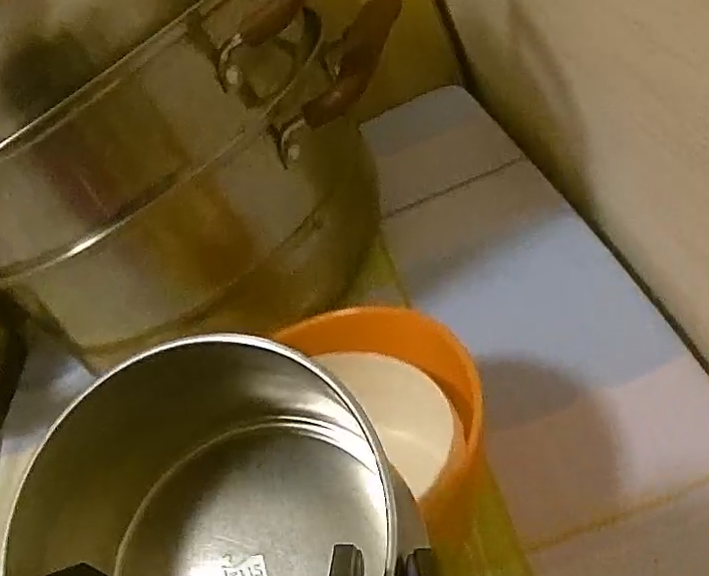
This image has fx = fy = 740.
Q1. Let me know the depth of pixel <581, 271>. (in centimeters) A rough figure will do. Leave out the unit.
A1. 42

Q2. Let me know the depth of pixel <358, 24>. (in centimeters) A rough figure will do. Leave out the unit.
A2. 39

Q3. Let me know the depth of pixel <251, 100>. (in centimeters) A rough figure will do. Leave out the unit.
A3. 39

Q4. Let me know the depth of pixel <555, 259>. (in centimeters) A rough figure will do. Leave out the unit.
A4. 44

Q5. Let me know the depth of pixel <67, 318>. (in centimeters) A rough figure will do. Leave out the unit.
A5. 44

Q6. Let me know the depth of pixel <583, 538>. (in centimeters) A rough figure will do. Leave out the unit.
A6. 30

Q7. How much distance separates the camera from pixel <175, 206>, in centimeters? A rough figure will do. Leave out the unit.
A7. 39

